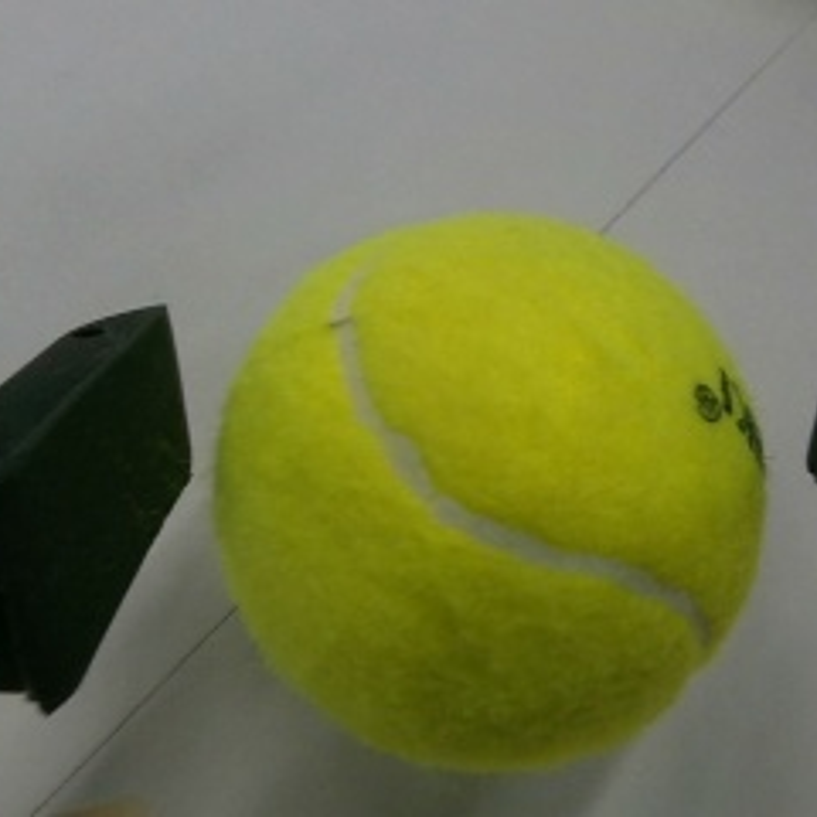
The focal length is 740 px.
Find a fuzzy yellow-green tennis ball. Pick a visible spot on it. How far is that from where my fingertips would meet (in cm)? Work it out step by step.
Where the fingertips would meet: pixel (485, 376), depth ≈ 10.8 cm
Fuzzy yellow-green tennis ball: pixel (491, 451), depth ≈ 6.3 cm
Forward = object depth − fingertip depth = 6.3 − 10.8 = -4.5 cm
Right of the fingertips ≈ -0.1 cm
Down from the fingertips ≈ 0.8 cm
Total distance = √(forward² + right² + down²) = √((-4.5)² + (-0.1)² + 0.8²) = 4.6 cm
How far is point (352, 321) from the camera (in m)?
0.071
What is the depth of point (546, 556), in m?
0.063
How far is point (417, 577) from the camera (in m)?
0.063
